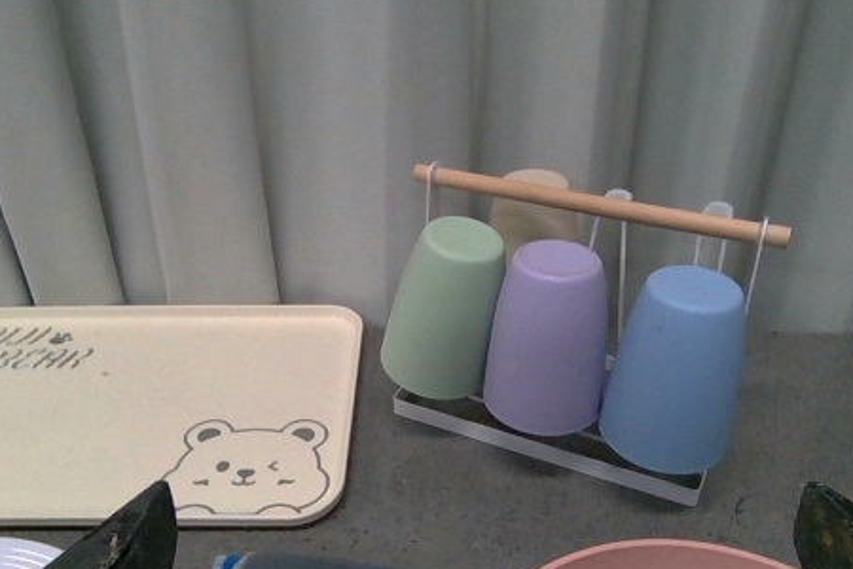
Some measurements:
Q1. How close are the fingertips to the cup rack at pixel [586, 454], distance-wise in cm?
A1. 43.2 centimeters

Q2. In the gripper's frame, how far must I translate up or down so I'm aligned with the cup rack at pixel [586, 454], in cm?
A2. 25.9 centimeters down

